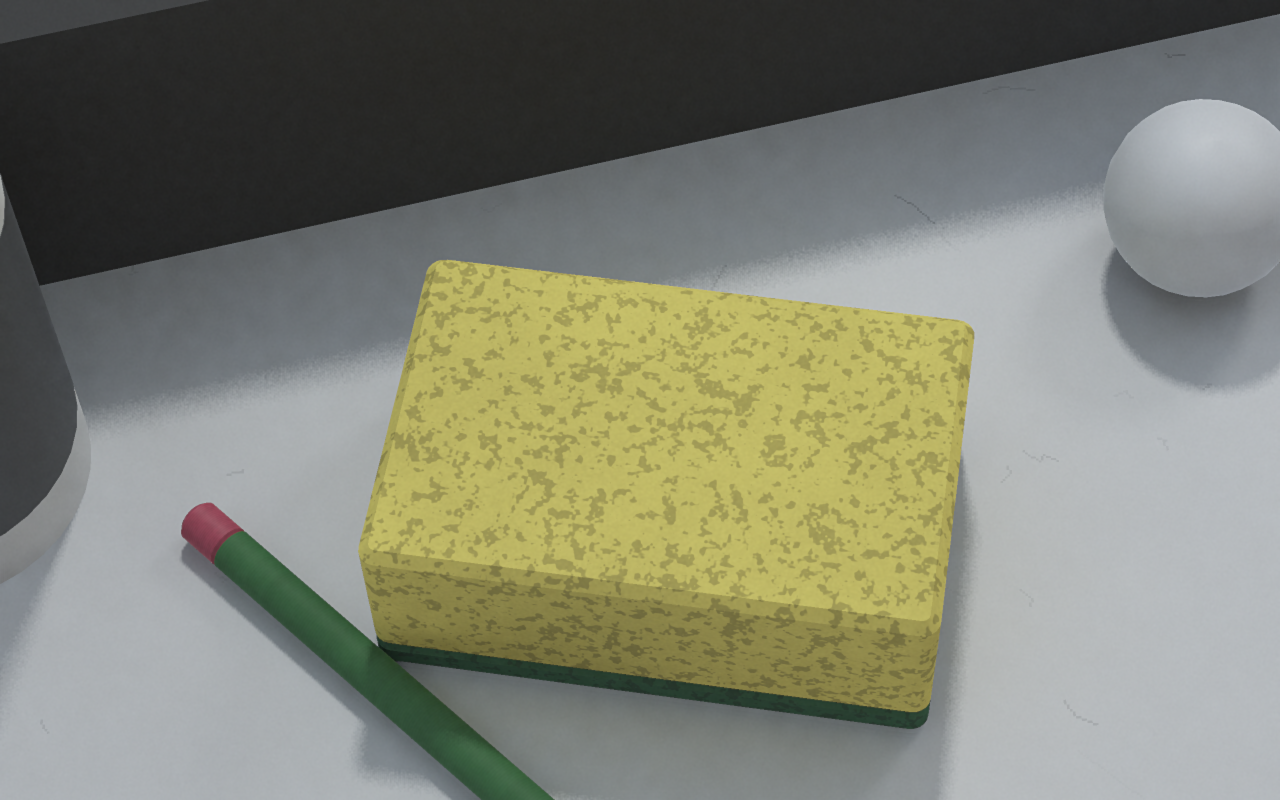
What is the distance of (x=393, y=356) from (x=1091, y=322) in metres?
0.14

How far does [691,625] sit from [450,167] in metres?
0.13

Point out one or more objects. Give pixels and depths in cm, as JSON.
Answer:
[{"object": "sponge", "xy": [670, 492], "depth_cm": 51.2}]

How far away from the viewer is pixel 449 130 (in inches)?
22.89

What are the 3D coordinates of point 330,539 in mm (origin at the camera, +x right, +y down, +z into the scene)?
(-61, 27, 554)

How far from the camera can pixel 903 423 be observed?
519mm

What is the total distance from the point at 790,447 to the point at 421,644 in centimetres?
7.9

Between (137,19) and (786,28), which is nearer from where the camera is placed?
(137,19)

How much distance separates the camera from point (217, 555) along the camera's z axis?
544 mm

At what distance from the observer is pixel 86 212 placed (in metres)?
0.57

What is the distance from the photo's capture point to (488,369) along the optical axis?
20.76 inches

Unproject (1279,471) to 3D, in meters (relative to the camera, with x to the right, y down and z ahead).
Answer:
(0.126, 0.014, 0.557)

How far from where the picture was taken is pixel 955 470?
1.688ft

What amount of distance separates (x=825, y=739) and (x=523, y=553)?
0.07m

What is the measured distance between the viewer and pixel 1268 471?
557 mm

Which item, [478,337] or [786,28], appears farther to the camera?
[786,28]

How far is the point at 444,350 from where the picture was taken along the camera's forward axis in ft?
1.74

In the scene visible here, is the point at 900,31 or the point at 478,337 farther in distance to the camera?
the point at 900,31
